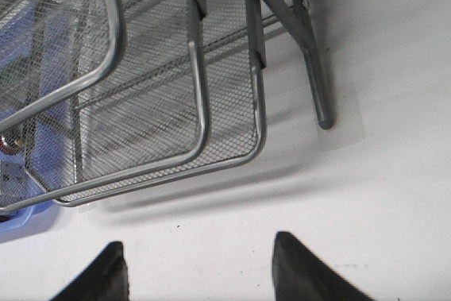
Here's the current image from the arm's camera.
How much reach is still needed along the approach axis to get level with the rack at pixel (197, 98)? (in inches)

approximately 4 in

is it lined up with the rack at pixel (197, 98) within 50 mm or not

yes

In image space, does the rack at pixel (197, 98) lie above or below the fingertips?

above

